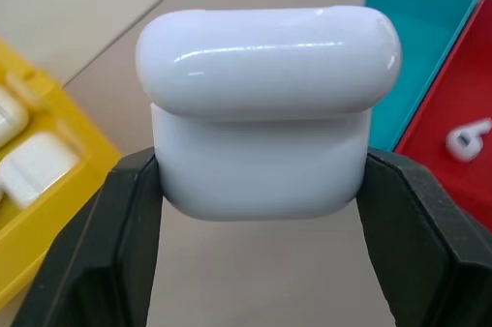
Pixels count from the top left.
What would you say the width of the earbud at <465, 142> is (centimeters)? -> 1.5 cm
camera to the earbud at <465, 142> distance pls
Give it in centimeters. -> 20.4 cm
